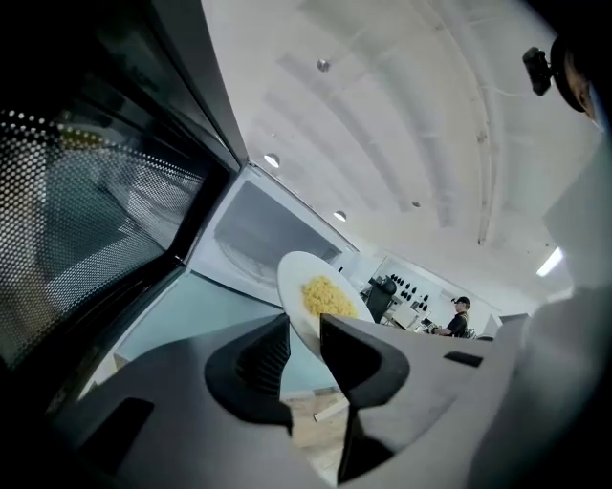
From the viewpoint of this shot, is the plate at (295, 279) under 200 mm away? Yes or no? Yes.
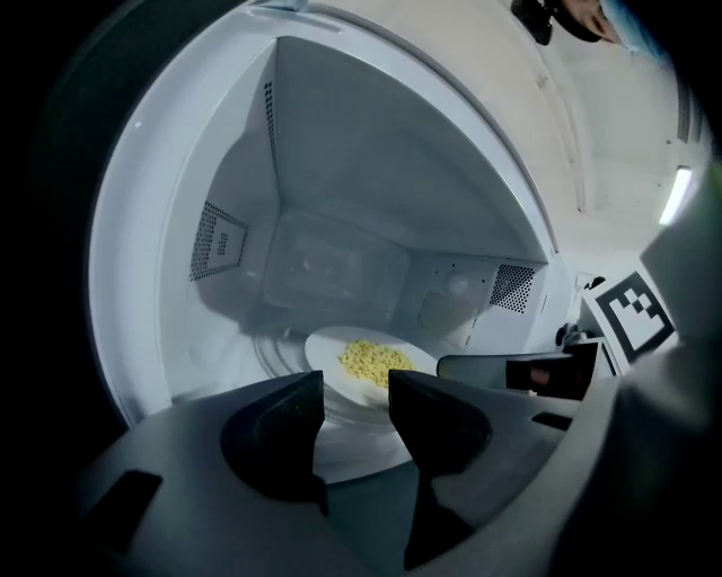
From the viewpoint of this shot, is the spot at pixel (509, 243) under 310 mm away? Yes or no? Yes.
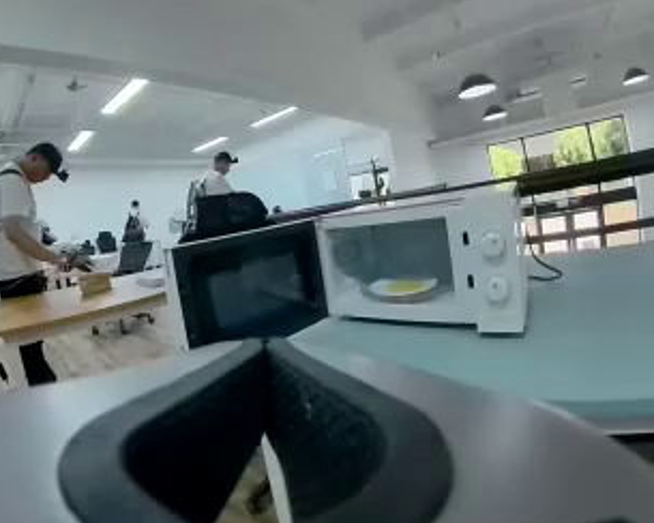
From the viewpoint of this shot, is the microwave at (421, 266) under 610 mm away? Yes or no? No.
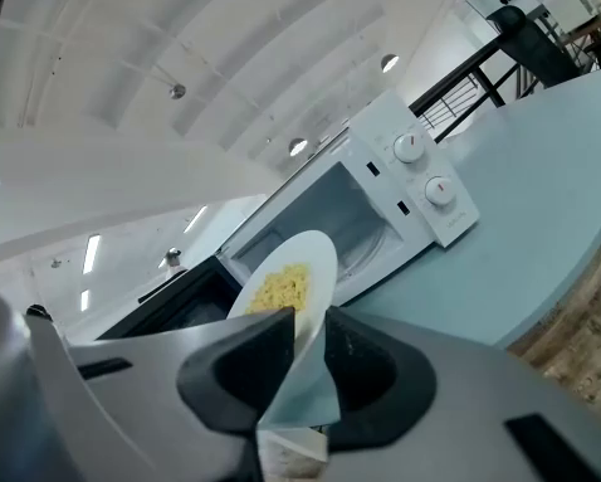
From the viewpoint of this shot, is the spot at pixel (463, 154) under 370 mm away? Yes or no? No.
